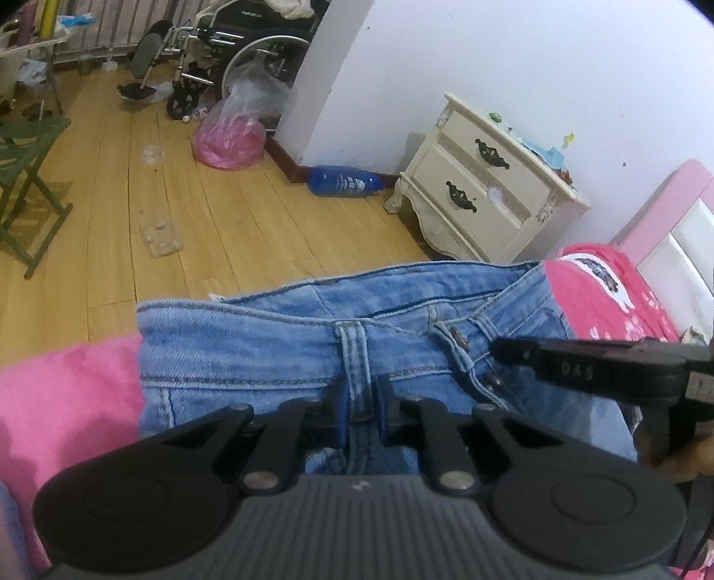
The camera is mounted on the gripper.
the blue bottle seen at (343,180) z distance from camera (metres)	1.29
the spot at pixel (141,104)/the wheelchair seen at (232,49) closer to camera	wheelchair seen at (232,49)
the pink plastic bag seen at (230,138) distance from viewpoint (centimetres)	110
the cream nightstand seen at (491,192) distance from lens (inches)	40
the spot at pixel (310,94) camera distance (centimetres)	110
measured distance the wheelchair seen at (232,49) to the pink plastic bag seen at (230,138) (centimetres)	46
